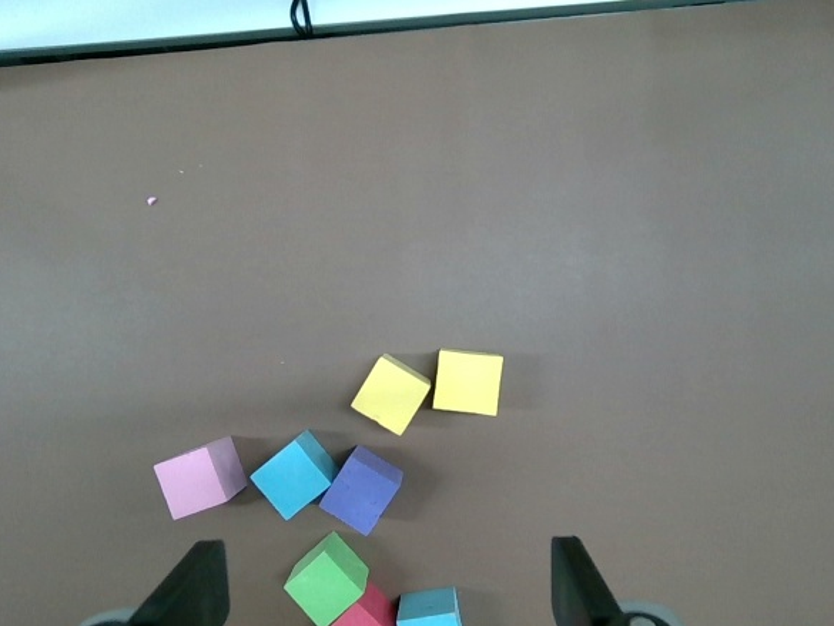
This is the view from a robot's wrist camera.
Prompt: If you guide a person facing the camera toward the pink block located at (203, 478) by clock directions, with 12 straight ahead, is it closer to 3 o'clock or 9 o'clock?
[A] 3 o'clock
[B] 9 o'clock
Response: [A] 3 o'clock

Prompt: In the camera view, does sliding the yellow cube located at (389, 398) away from the pink block located at (203, 478) mean moving it right or left?
[A] left
[B] right
Response: [B] right

